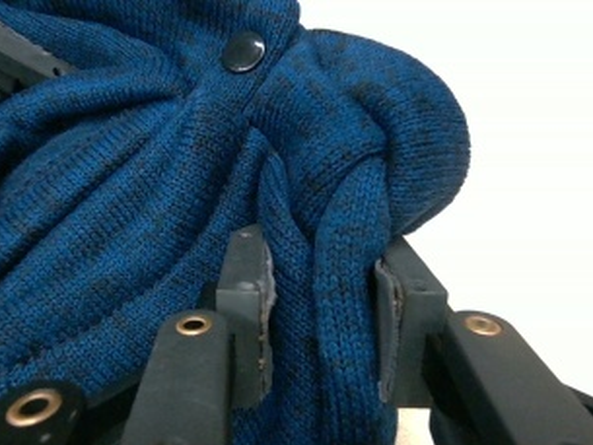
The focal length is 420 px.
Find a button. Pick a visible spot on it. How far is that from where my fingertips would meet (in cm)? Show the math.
Where the fingertips would meet: at (308, 257), depth: about 11.2 cm
Button: at (244, 51), depth: about 9.5 cm
Ahead = object depth - fingertip depth = 9.5 - 11.2 = -1.7 cm
Right of the fingertips: about -1.6 cm
Down from the fingertips: about -4.7 cm
Straight-line distance = sqrt(ahead^2 + right^2 + down^2) = sqrt((-1.7)^2 + (-1.6)^2 + (-4.7)^2) = 5.2 cm
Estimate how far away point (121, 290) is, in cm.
9.0
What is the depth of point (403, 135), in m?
0.084
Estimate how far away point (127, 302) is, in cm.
9.0
